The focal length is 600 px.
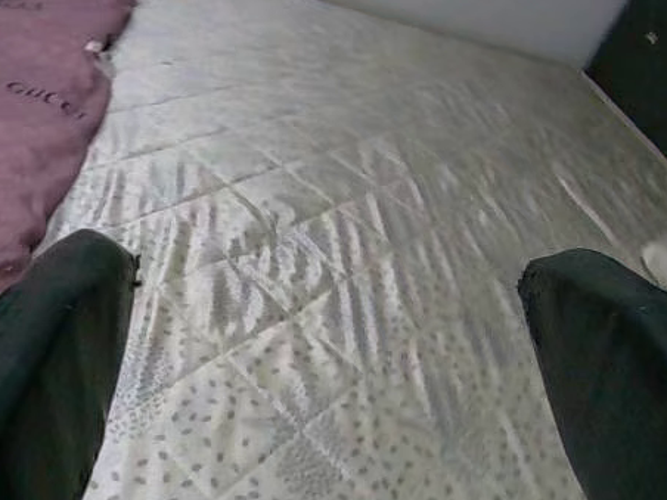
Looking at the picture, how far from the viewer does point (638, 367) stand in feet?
0.245

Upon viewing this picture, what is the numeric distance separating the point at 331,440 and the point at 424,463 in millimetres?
85

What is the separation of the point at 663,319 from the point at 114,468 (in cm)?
43.5

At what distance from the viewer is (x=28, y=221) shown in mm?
543

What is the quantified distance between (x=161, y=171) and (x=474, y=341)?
412 millimetres

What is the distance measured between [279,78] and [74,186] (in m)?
0.459

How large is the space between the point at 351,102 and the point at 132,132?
406 mm

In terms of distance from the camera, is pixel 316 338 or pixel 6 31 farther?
pixel 6 31

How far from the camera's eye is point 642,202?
1.098 metres

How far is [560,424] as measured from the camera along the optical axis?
98mm

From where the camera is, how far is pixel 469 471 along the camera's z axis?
0.540 m

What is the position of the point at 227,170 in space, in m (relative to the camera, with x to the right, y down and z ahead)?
(-0.135, -0.102, 0.752)

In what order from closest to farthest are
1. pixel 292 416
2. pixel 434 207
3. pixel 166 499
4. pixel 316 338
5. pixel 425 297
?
pixel 166 499 < pixel 292 416 < pixel 316 338 < pixel 425 297 < pixel 434 207

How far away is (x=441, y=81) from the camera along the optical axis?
3.971 ft

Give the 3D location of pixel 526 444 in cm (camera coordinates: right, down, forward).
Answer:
(18.2, 18.5, 58.6)

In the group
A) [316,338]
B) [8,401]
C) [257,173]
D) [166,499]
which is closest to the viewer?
[8,401]

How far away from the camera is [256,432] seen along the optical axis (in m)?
0.494

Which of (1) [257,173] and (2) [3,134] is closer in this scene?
(2) [3,134]

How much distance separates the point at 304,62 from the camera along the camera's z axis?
1.073m

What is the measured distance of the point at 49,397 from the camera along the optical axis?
0.064m

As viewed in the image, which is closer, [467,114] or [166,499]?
[166,499]

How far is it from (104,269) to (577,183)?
1.090 m

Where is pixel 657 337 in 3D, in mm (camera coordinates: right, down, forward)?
(37, 10, 72)
